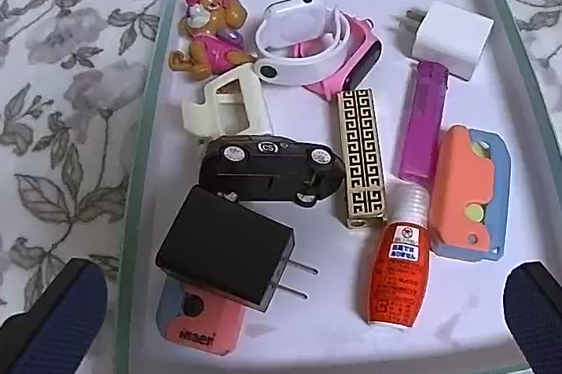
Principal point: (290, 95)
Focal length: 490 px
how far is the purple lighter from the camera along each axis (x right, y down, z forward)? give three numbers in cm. (6.7, 1.0, 26.7)
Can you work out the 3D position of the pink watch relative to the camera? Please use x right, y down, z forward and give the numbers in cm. (3.8, -4.7, 29.4)
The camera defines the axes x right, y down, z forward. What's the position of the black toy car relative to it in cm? (-2.3, 2.3, 23.1)
